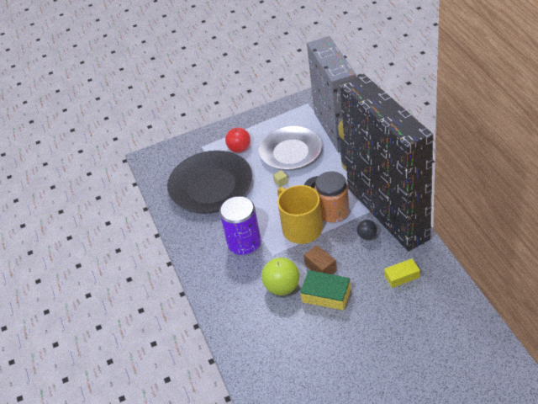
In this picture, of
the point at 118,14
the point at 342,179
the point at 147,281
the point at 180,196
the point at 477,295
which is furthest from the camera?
the point at 118,14

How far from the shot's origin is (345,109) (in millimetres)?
1705

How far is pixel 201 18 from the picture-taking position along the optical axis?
13.462 ft

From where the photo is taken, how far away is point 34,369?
9.177ft

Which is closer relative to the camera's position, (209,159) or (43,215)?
(209,159)

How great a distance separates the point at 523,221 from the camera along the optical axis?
2.148m

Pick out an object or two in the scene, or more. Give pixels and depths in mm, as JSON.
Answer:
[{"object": "sponge", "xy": [325, 289], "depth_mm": 1657}, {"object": "ball", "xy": [366, 229], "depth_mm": 1748}]

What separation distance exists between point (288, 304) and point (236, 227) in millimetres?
189

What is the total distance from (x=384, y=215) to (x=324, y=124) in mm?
347

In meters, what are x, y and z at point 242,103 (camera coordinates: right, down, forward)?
(-0.114, -0.424, 3.619)

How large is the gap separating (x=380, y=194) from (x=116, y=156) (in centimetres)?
195.1

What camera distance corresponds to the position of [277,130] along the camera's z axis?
2.024m

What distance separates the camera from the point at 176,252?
5.969 feet

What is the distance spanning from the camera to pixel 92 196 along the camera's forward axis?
10.942 ft

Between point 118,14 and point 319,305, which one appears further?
point 118,14

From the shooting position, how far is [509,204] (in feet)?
7.161

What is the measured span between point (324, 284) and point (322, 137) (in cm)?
47.0

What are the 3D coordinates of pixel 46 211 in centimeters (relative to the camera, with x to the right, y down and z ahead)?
(-87.3, 3.8, 330.8)
